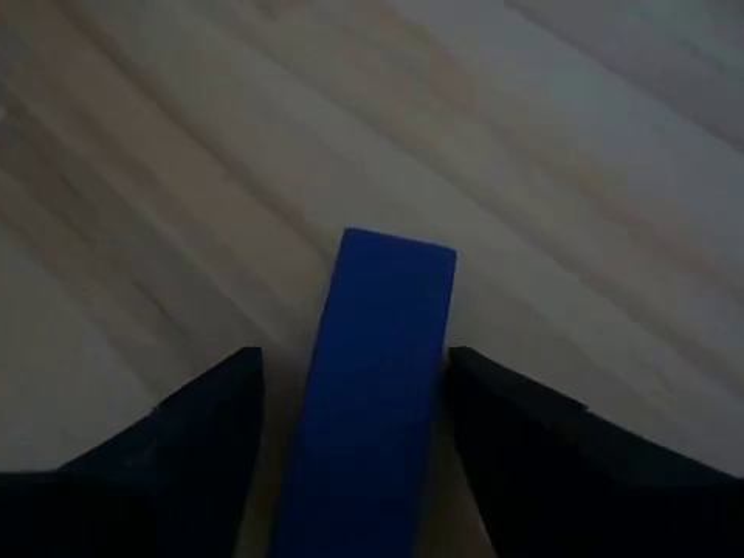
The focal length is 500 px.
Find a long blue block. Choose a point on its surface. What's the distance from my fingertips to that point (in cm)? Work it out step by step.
Where the fingertips would meet: pixel (358, 366), depth ~ 10.9 cm
Long blue block: pixel (352, 490), depth ~ 8.7 cm
Ahead = object depth - fingertip depth = 8.7 - 10.9 = -2.2 cm
Right of the fingertips ~ -0.3 cm
Down from the fingertips ~ 1.8 cm
Total distance = sqrt(ahead**2 + right**2 + down**2) = sqrt((-2.2)**2 + (-0.3)**2 + 1.8**2) = 2.9 cm
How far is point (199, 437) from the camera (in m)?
0.066
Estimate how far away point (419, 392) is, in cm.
9.2
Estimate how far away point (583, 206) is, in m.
0.115
